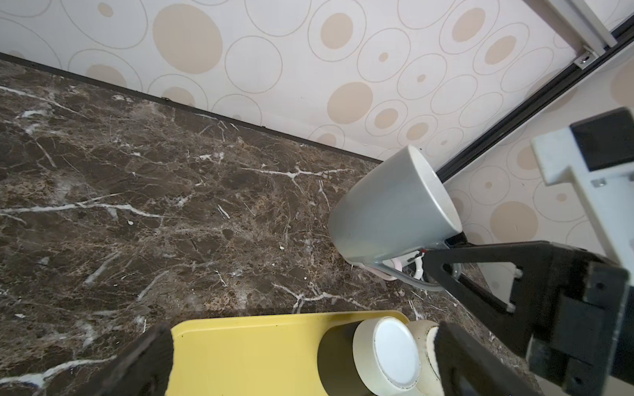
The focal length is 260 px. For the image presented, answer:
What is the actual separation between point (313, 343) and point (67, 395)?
10.08 inches

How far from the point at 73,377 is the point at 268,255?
9.20 inches

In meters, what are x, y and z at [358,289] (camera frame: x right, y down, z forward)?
(0.069, 0.144, 0.456)

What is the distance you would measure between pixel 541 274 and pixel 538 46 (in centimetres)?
61.8

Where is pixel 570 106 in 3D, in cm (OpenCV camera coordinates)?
(58.5, -19.9, 63.5)

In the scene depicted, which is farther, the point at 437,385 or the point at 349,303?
the point at 349,303

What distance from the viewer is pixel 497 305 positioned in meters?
0.19

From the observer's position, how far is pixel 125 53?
16.10 inches

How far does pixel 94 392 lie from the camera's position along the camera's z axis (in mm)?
62

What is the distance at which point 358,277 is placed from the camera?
1.535 ft

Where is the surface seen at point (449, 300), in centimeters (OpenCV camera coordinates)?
(26.9, 19.6, 56.0)

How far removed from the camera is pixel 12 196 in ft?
0.90

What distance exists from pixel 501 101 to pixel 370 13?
43.5cm

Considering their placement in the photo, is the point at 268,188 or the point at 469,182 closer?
the point at 268,188

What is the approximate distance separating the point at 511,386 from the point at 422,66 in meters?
0.59

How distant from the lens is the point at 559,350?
146 millimetres

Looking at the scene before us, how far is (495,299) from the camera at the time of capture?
197mm

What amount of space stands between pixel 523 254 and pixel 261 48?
0.46 metres

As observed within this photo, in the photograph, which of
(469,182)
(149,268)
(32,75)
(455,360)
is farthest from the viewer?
(469,182)

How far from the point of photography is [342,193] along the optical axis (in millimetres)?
569

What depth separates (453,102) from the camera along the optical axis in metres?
0.65

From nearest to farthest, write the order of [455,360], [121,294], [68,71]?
[455,360] → [121,294] → [68,71]

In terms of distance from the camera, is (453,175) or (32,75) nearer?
(32,75)
